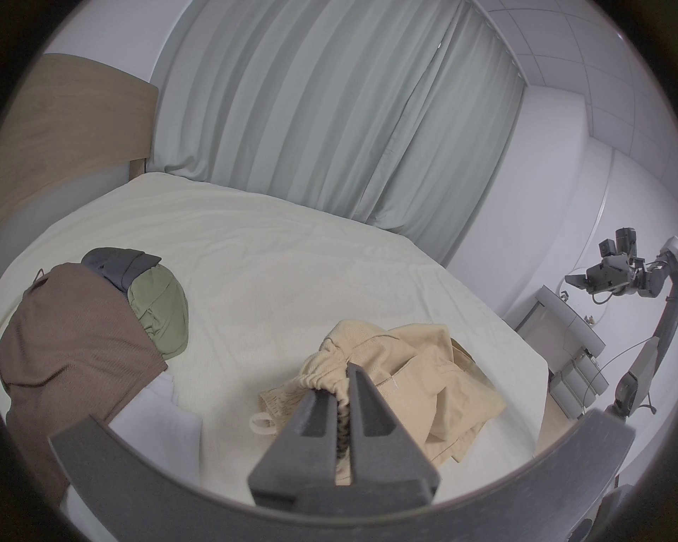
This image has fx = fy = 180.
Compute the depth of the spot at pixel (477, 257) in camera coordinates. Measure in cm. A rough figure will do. 168 cm
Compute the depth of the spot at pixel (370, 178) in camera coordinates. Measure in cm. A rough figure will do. 119 cm
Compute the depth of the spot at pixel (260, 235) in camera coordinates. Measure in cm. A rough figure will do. 54 cm
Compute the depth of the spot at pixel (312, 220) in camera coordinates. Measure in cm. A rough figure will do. 91 cm
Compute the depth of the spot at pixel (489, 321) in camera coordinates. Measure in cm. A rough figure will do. 69 cm
